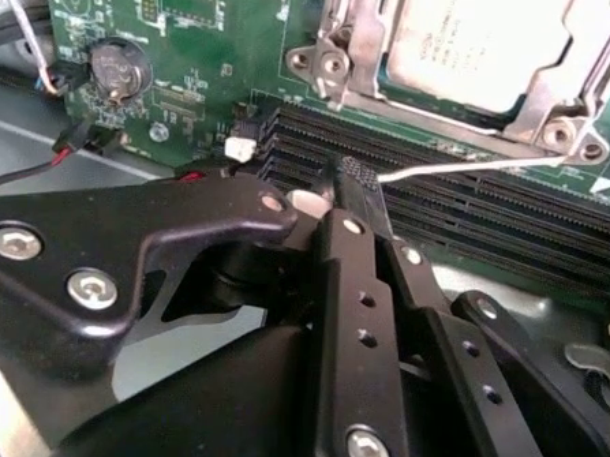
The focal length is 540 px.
I want to know how far the spot at 30,384 is from the camera. Answer in centimeters. Use a full sentence.
The spot at 30,384 appears at a camera distance of 6.7 cm.
Along the viewing direction, how far away is the cpu cover @ 594,30? Answer in centimeters. Use a full sentence.
The estimated depth of the cpu cover @ 594,30 from the camera is 13.7 cm.
Between the spot at 546,53 and the spot at 408,284, what's closest to the camera? Use a full sentence.
Of the spot at 546,53 and the spot at 408,284, the camera is closer to the spot at 408,284.
Which of the two, the spot at 228,66 or the spot at 171,405, is further from the camera? Use a full sentence.
Between the spot at 228,66 and the spot at 171,405, the object deeper in the scene is the spot at 228,66.
